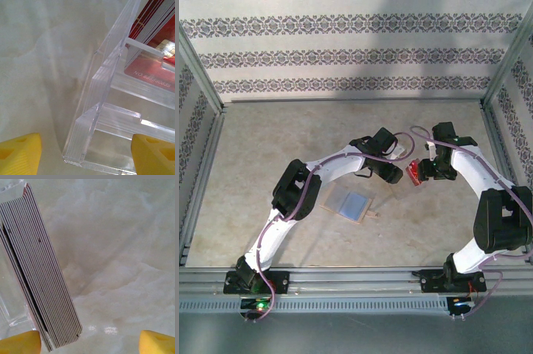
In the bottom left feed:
Q1. Whether the credit cards at pixel (36, 273) is to the gripper's right. Write 1 for yes and 0 for no.
A1. 0

Q2. How far ahead of the fingertips is the credit cards at pixel (36, 273), measured along the gripper's pointing direction, in millimetres?
A2. 9

Q3. How much do I need to move up or down, in my own frame, to center the gripper on the credit cards at pixel (36, 273), in millimetres? Use signs: + is up.
A3. 38

